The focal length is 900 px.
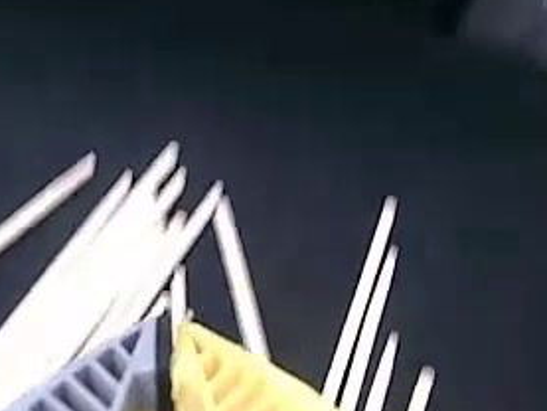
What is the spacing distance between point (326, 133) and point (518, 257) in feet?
0.326

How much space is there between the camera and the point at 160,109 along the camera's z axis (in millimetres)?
407

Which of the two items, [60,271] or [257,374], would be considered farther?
[60,271]

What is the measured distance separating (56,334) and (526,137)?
23.3 centimetres

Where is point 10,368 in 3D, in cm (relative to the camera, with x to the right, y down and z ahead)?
(-9.7, 6.0, 32.9)

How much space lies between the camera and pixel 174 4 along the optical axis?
44.6cm

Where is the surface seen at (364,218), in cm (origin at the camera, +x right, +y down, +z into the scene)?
(3.9, 0.5, 39.0)

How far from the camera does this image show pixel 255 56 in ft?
1.425

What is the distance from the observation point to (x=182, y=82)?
418mm

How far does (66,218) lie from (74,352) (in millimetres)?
61

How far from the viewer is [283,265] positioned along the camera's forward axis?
371 millimetres

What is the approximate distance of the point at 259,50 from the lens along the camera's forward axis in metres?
0.437

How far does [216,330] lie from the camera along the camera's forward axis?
1.151 feet

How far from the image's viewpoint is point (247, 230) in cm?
37.9

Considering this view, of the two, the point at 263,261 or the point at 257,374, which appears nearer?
the point at 257,374

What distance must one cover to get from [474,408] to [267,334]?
0.082 m

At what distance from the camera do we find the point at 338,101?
42.6cm

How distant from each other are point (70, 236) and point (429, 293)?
0.149m

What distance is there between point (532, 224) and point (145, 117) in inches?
6.97

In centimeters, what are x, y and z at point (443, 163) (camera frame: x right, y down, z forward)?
(7.7, -1.9, 41.3)

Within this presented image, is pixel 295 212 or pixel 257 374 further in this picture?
pixel 295 212
